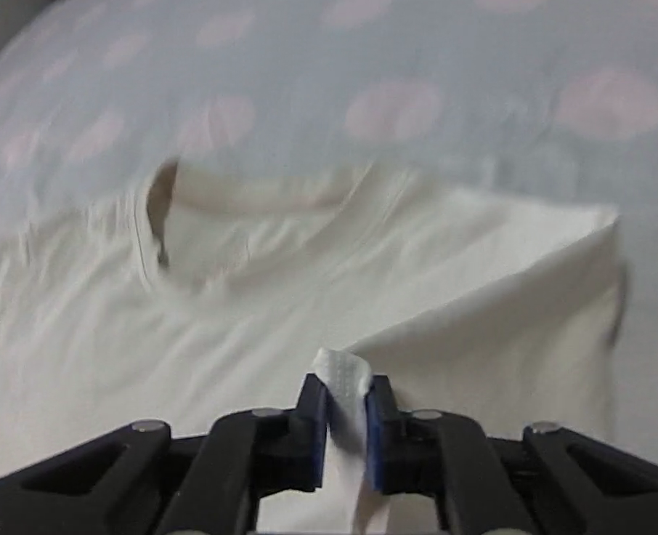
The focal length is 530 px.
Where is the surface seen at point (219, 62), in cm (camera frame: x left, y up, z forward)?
(10.5, 19.5, 48.9)

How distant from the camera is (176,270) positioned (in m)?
0.33

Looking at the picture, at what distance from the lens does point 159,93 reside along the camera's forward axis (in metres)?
0.49

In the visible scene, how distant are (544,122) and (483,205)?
3.25 inches

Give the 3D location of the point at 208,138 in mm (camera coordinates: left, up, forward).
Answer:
(95, 101, 414)

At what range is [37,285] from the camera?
1.213 feet

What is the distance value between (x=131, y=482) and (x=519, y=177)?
27.1 centimetres

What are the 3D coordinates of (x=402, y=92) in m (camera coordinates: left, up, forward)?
(-0.052, 0.124, 0.371)

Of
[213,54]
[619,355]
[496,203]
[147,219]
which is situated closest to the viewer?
[619,355]

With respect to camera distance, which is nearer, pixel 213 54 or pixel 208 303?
pixel 208 303

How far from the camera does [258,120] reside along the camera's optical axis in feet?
1.34

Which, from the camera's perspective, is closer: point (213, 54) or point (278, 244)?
point (278, 244)

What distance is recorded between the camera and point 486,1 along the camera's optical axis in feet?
1.36

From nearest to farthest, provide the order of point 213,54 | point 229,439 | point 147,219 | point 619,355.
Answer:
1. point 229,439
2. point 619,355
3. point 147,219
4. point 213,54

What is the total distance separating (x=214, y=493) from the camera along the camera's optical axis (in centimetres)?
7.0

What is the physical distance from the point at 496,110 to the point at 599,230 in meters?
0.13

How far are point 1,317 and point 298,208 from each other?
0.25 meters

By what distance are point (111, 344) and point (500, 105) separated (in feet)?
0.95

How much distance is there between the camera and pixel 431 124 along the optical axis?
0.34 m

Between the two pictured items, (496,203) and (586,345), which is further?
(496,203)

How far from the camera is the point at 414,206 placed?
29.5 centimetres

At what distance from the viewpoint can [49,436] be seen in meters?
0.29

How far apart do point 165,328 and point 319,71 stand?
0.788 feet
